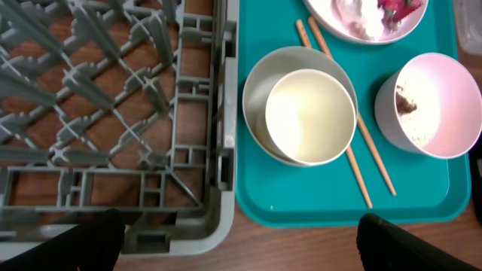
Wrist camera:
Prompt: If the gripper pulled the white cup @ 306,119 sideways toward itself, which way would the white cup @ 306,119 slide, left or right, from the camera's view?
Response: left

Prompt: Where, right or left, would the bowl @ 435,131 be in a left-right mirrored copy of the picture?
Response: left

